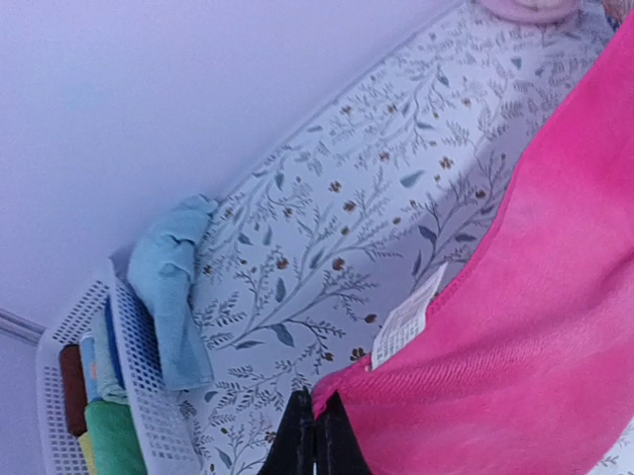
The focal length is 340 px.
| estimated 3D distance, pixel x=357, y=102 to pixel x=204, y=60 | 234 millimeters |
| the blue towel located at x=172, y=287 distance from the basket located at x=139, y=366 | 109 millimeters |
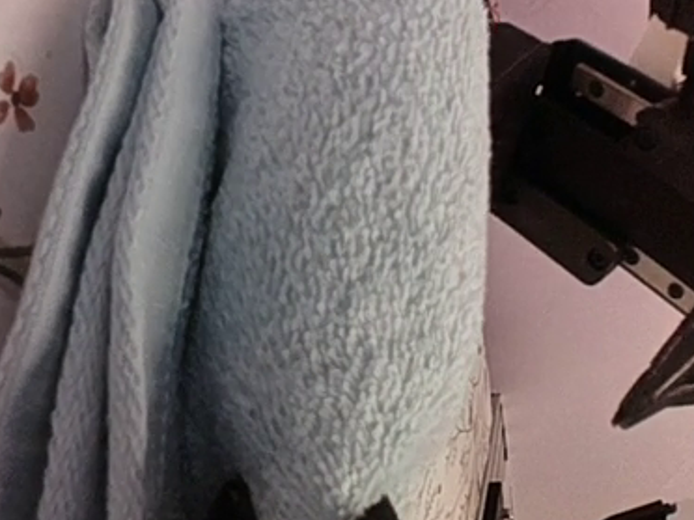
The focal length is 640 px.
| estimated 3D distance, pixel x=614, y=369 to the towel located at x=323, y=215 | 592 millimeters |
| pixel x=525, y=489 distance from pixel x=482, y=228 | 665 millimeters |
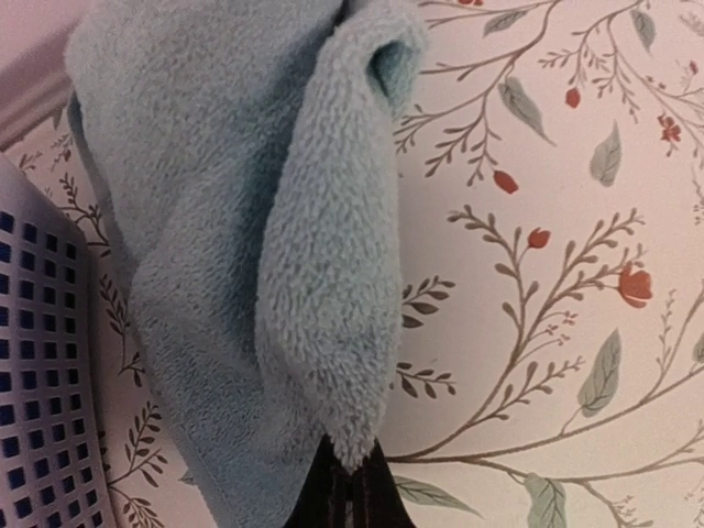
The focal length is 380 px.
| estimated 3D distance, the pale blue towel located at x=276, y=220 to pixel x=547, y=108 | 115 millimeters |
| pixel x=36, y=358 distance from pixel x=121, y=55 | 105 millimeters |
